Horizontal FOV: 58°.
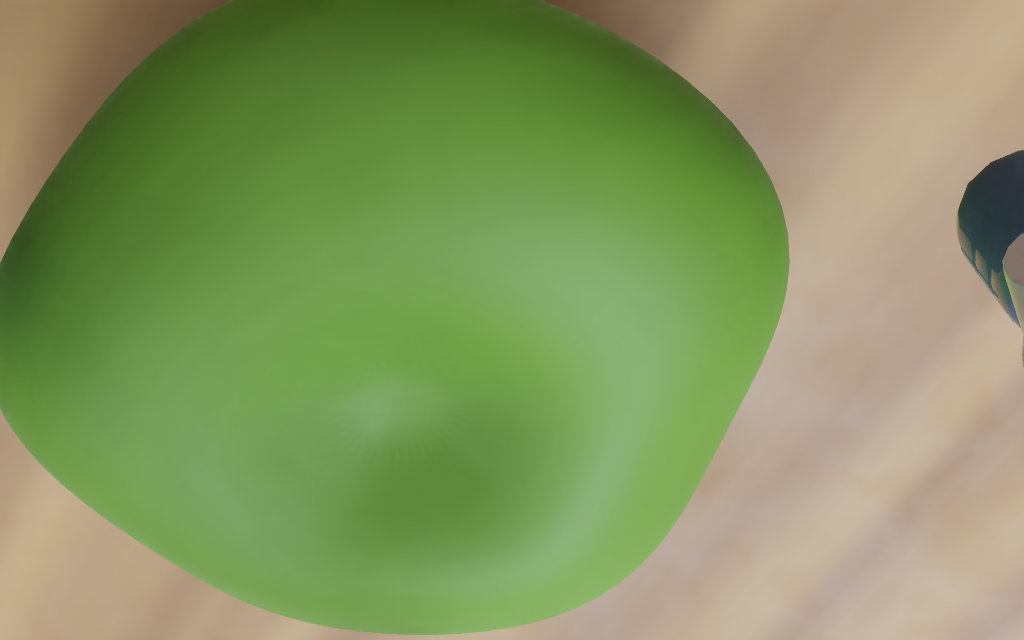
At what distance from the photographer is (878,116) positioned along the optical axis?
0.633 ft

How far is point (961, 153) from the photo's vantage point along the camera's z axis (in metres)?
0.197

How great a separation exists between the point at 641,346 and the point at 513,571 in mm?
46

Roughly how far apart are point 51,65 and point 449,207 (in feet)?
0.367

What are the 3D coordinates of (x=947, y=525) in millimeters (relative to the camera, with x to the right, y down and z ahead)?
(112, 53, 240)

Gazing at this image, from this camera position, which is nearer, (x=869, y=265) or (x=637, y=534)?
(x=637, y=534)

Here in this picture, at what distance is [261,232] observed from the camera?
11.3 cm

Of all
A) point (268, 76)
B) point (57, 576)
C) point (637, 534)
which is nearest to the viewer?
point (268, 76)

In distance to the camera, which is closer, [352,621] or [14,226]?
[352,621]

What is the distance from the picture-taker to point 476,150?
11.0cm

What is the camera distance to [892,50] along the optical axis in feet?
0.614

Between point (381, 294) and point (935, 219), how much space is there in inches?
5.47

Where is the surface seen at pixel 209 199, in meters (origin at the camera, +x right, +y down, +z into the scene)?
(-0.037, -0.015, 0.112)

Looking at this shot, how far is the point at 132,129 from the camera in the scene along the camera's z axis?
11.6 cm

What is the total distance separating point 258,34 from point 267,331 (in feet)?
0.121

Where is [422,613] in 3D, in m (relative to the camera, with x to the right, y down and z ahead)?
(-0.015, 0.049, 0.154)

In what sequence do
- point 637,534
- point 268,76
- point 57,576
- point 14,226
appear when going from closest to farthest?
point 268,76 < point 637,534 < point 14,226 < point 57,576

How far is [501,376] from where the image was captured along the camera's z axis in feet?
0.440

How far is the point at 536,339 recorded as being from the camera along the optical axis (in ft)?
0.409

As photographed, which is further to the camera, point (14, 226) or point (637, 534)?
point (14, 226)

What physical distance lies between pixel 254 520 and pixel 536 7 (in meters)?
0.084

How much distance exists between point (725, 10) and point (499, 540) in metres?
0.111

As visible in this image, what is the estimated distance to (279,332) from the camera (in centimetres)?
12.2
